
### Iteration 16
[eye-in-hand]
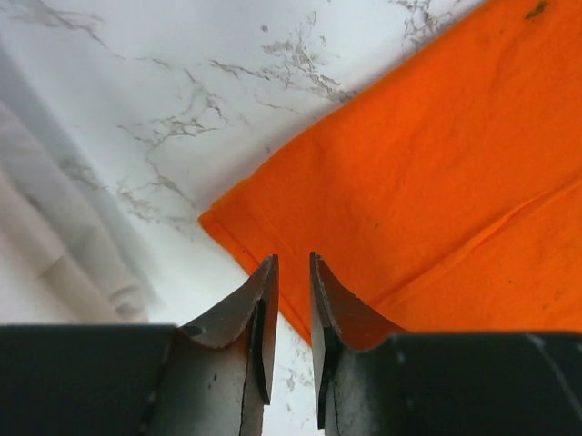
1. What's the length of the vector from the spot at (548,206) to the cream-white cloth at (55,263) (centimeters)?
28.4

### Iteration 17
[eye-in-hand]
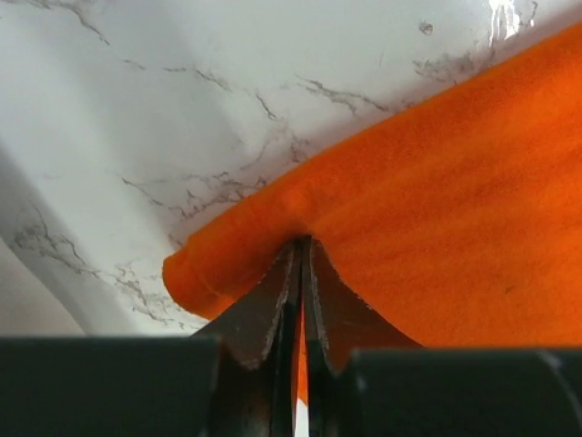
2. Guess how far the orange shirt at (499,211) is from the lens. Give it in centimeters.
14.5
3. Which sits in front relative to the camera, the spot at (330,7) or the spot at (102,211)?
spot at (330,7)
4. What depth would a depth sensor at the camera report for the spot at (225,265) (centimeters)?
14.5
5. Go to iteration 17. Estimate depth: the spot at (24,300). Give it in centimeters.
13.7
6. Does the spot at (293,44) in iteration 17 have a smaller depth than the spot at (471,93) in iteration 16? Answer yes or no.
Yes
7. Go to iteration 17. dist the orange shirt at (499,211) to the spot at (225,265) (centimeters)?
8.3
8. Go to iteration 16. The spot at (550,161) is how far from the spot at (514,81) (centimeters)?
6.0
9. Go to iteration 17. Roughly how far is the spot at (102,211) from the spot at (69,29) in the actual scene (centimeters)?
5.2
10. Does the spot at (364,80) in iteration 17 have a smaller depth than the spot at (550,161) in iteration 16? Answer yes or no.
Yes
